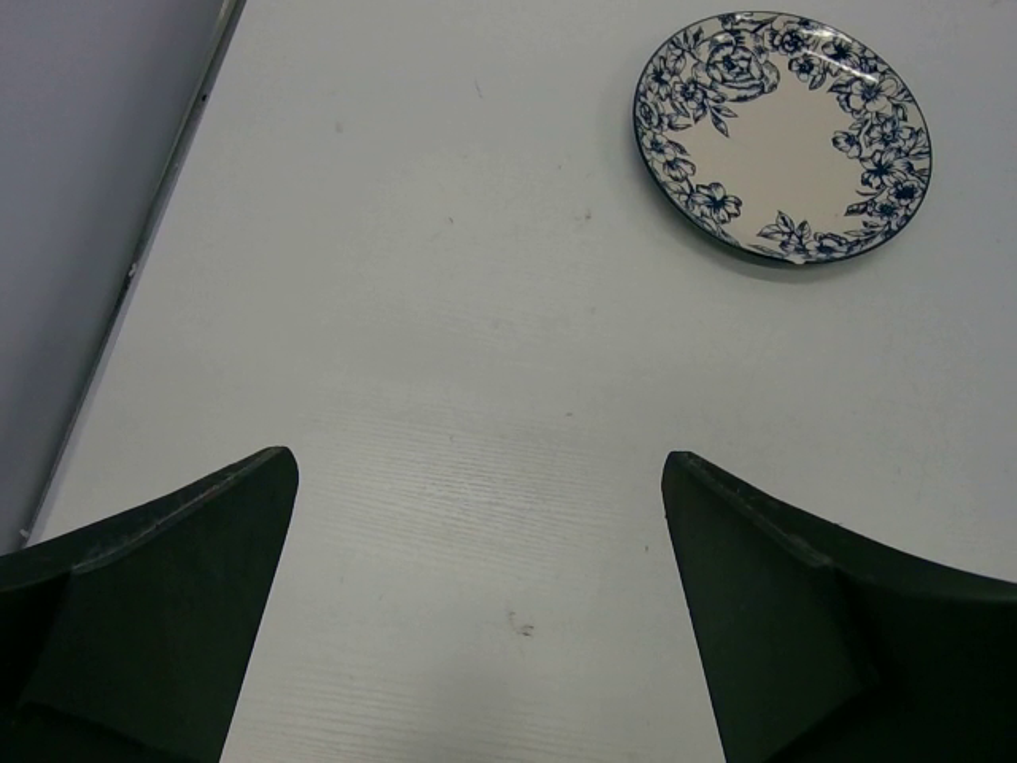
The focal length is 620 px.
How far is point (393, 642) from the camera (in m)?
0.338
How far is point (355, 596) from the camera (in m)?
0.346
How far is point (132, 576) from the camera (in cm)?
8.5
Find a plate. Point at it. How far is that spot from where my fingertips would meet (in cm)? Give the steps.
Where the fingertips would meet: pixel (478, 462), depth ≈ 14.9 cm
Plate: pixel (782, 134), depth ≈ 45.2 cm
Forward = object depth - fingertip depth = 45.2 - 14.9 = 30.3 cm
Right of the fingertips ≈ 21.2 cm
Down from the fingertips ≈ -20.6 cm
Total distance = sqrt(forward^2 + right^2 + down^2) = sqrt(30.3^2 + 21.2^2 + (-20.6)^2) = 42.3 cm
